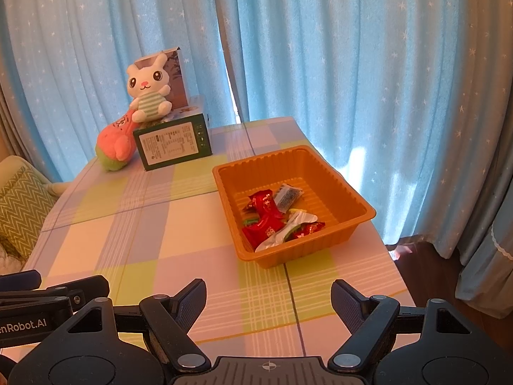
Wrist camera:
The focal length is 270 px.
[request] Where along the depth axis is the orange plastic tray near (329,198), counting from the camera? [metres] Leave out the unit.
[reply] 0.488
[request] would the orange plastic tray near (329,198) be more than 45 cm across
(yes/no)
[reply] no
